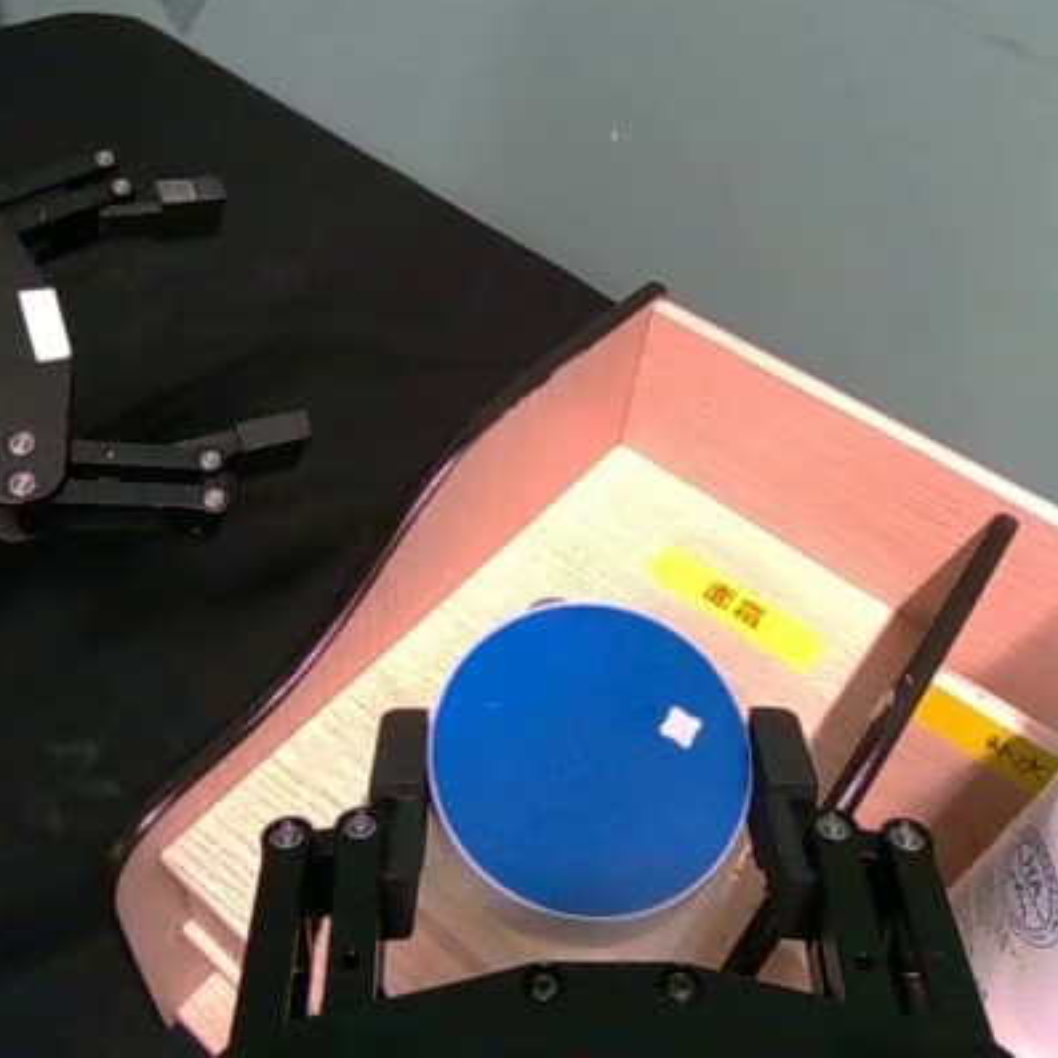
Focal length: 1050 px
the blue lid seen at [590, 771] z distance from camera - 15 centimeters
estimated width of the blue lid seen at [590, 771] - 5 centimeters
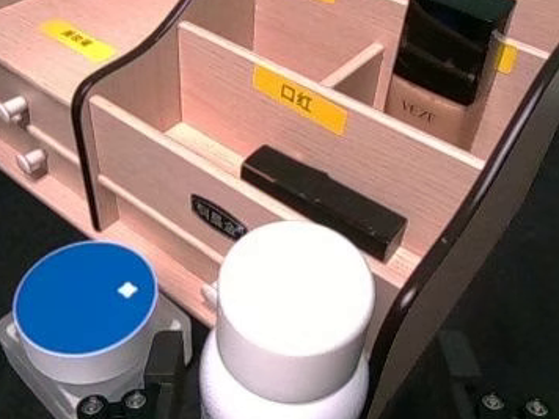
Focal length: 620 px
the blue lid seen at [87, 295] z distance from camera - 23 centimeters
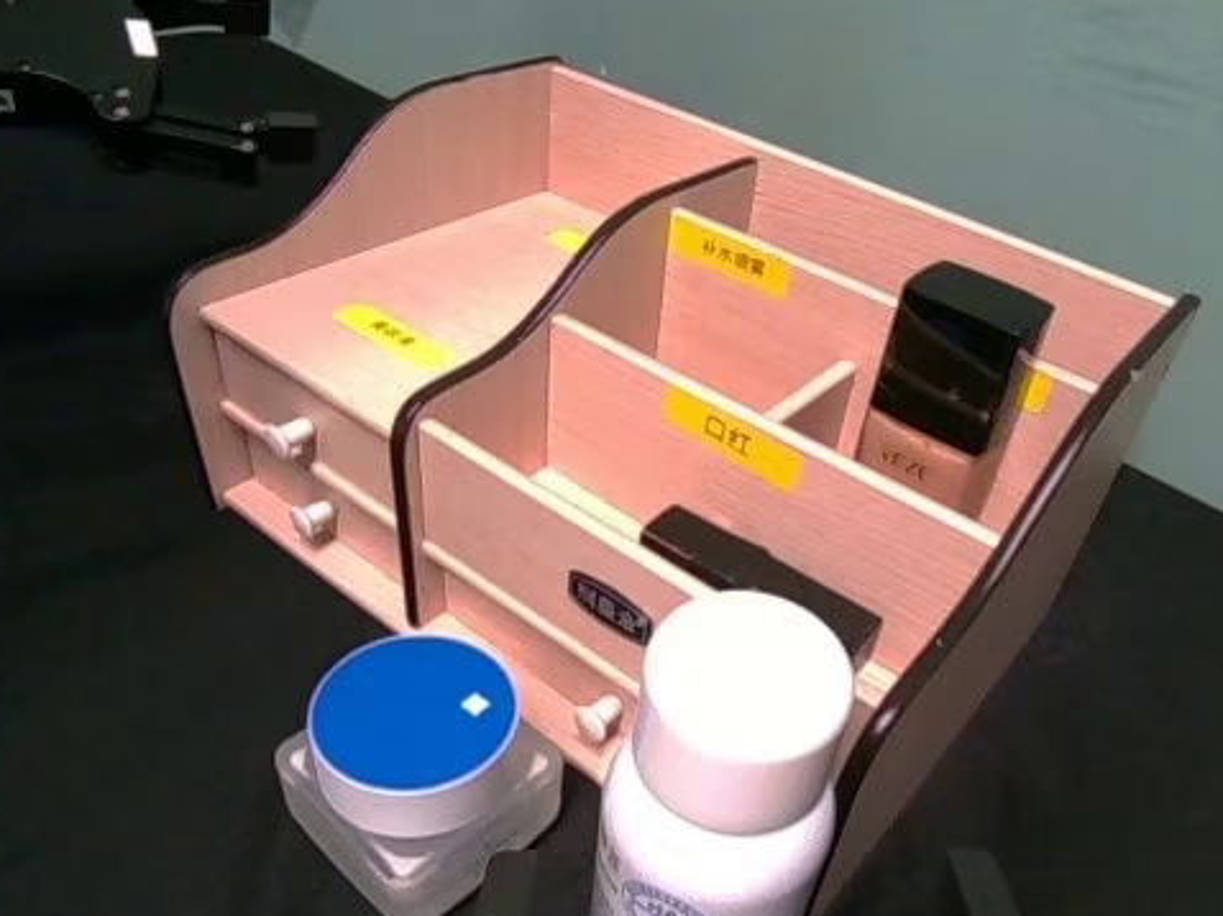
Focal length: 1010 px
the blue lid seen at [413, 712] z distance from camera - 26 centimeters
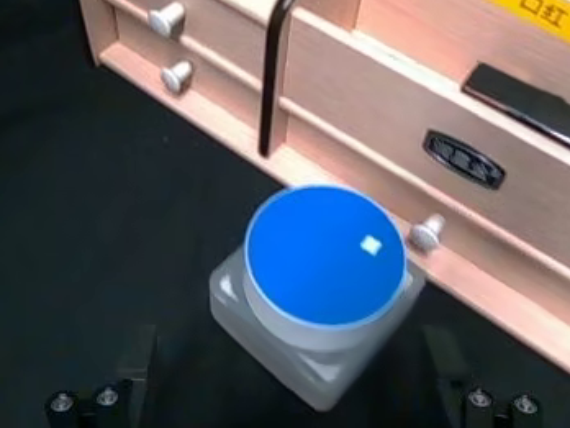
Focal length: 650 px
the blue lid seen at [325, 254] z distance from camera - 21 centimeters
